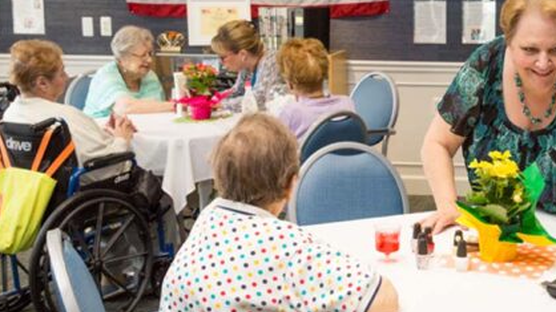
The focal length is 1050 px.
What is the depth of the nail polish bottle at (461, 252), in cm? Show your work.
Endpoints: (461, 238), (461, 271)
True size: about 7.7 cm
Size in the image = 271 - 238 = 33 px
Distance = focal length * true size / size in the image = 1050 * 7.7 / 33 = 245.0 cm
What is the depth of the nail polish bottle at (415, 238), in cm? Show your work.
Endpoints: (417, 222), (413, 253)
True size: about 7.7 cm
Size in the image = sqrt((417 - 413)^2 + (253 - 222)^2) = 31 px
Distance = focal length * true size / size in the image = 1050 * 7.7 / 31 = 260.8 cm
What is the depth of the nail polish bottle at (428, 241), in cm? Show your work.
Endpoints: (425, 227), (430, 254)
True size: about 6.5 cm
Size in the image = sqrt((430 - 425)^2 + (254 - 227)^2) = 27 px
Distance = focal length * true size / size in the image = 1050 * 6.5 / 27 = 252.8 cm
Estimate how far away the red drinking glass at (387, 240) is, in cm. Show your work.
Endpoints: (387, 224), (387, 260)
True size: about 8.6 cm
Size in the image = 260 - 224 = 36 px
Distance = focal length * true size / size in the image = 1050 * 8.6 / 36 = 250.8 cm
